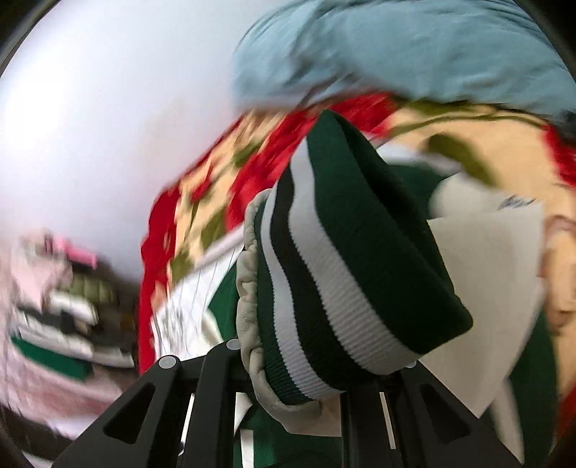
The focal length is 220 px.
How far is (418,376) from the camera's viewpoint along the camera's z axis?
0.191ft

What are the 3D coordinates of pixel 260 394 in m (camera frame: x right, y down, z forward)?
(-0.010, 0.051, 0.062)

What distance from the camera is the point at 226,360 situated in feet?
0.229

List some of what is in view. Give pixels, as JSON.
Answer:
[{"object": "cream sleeve", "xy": [482, 280]}, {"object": "light blue garment", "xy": [413, 54]}, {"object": "jacket", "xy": [223, 305]}]

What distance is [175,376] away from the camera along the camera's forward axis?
60 mm

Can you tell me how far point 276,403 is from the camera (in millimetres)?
61

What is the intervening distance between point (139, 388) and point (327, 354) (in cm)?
6.4

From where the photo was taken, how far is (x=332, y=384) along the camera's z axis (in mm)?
51

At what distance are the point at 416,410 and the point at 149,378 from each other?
0.288 feet

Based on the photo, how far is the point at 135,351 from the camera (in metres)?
1.278

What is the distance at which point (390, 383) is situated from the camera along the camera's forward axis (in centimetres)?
6.1

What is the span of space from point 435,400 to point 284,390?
0.170 feet

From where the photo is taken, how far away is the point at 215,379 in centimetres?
6.0

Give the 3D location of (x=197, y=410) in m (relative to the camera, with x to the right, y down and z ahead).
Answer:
(-0.026, 0.048, 0.046)
